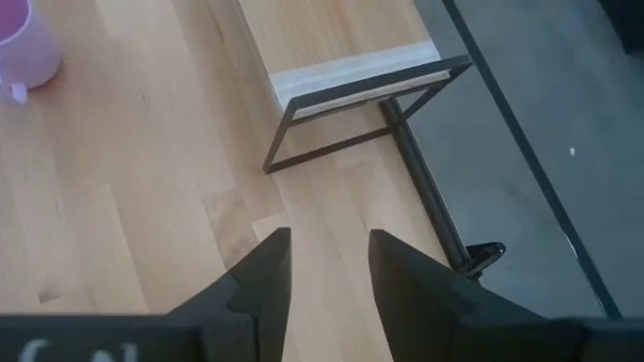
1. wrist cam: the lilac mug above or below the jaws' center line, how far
Roughly 7.3 centimeters up.
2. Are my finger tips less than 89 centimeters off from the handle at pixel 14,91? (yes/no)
yes
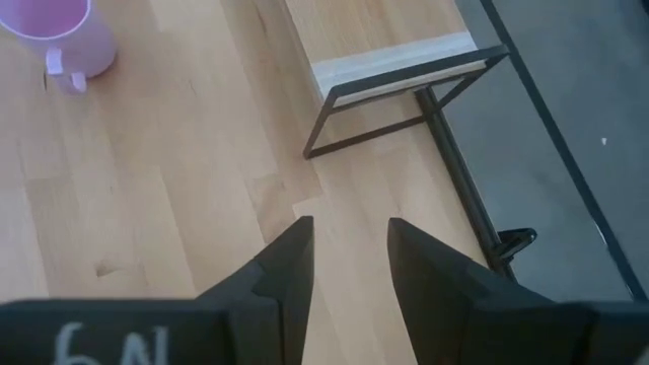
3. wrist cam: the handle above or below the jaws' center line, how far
Roughly 3.2 centimeters up.
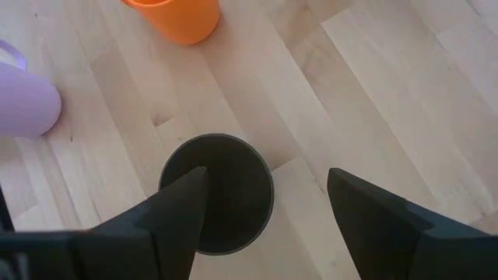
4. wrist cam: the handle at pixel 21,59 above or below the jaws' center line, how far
Roughly 4.0 centimeters up.
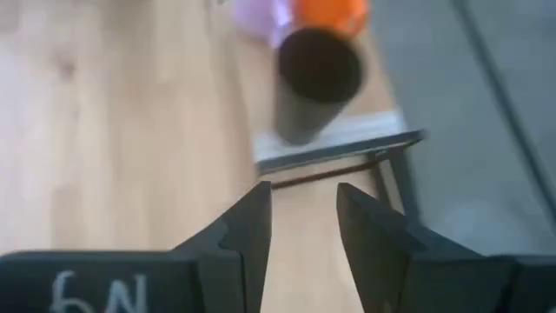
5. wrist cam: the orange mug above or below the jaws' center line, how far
Roughly 9.6 centimeters up.
